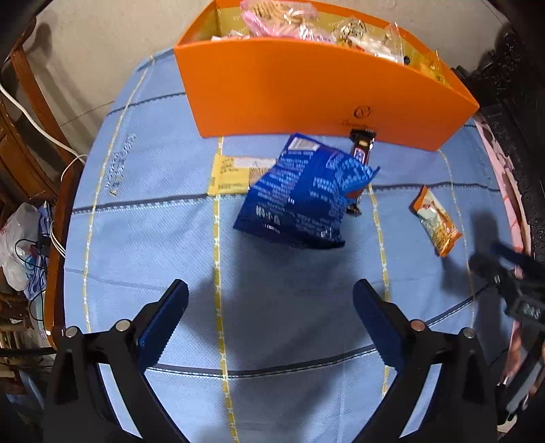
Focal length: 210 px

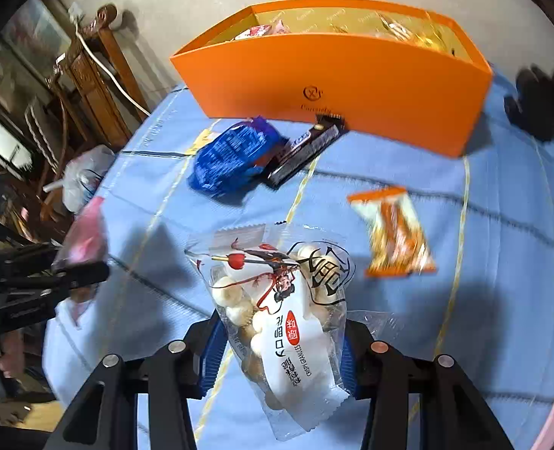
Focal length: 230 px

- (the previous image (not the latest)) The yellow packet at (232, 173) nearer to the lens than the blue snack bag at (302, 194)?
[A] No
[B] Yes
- A
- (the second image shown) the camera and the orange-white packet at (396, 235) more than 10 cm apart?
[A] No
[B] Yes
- B
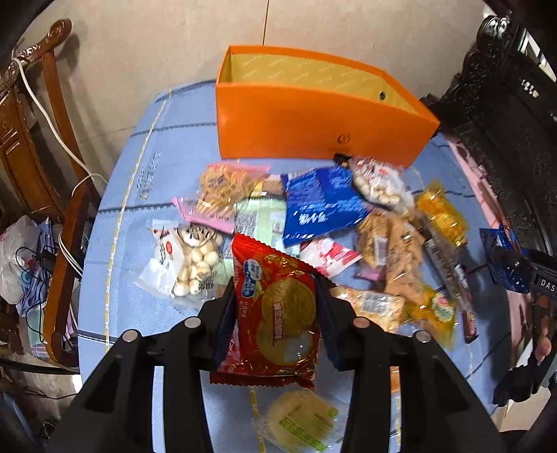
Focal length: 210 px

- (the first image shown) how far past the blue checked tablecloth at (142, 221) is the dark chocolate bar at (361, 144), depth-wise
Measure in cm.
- 3 cm
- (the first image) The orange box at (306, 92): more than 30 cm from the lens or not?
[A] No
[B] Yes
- A
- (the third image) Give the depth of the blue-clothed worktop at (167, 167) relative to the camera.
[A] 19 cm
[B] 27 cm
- B
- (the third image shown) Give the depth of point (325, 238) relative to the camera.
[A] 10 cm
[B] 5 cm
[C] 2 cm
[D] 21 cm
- D
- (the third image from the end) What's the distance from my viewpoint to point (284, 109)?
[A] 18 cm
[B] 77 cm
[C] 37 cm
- A
